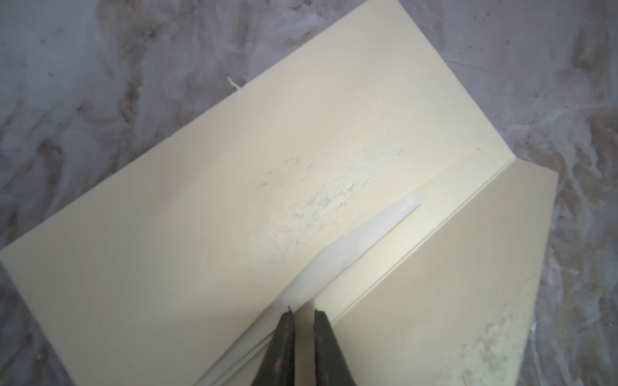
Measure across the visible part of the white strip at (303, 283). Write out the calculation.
Real span ≈ 1.1 cm
Edge pixels: (296, 276), (314, 296)
Apparent span = √((314 - 296)² + (296 - 276)²) = 27 px
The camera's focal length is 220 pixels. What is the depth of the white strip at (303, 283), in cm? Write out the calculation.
Depth = focal length × real span / apparent span = 220 × 1.1 / 27 = 9.0 cm
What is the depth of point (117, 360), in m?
0.090
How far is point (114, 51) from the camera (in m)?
0.106
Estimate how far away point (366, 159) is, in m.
0.106
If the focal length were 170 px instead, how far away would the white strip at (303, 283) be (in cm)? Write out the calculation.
Depth = focal length × real span / apparent span = 170 × 1.1 / 27 = 6.9 cm
